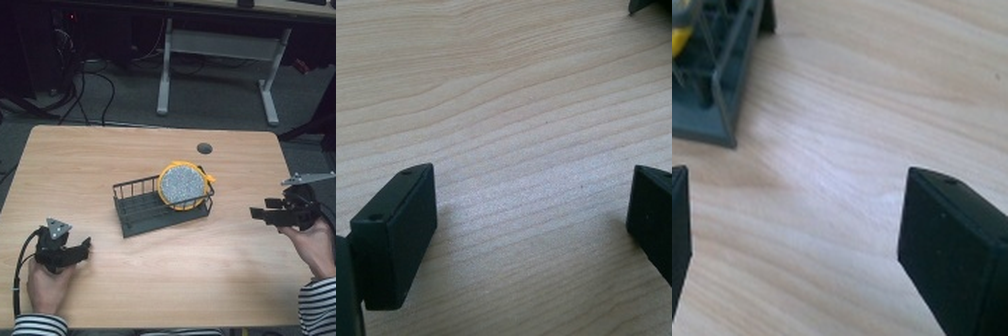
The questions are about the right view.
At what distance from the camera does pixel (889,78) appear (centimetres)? Its depth is about 28 cm.
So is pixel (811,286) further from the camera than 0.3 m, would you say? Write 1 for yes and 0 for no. 0
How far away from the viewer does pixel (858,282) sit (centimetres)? Estimated at 22 cm.
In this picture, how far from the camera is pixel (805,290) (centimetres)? That's 22 cm.
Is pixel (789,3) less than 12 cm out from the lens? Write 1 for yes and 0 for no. 0
